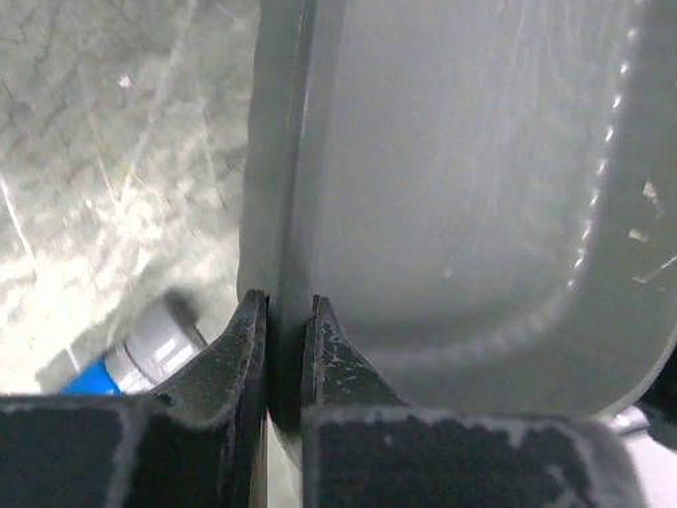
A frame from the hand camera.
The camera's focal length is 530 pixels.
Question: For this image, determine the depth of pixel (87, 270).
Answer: Around 8 inches

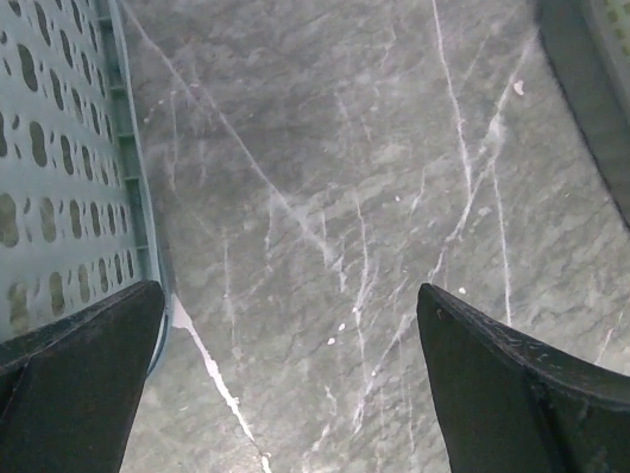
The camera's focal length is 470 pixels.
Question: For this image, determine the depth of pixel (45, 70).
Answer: Around 6 inches

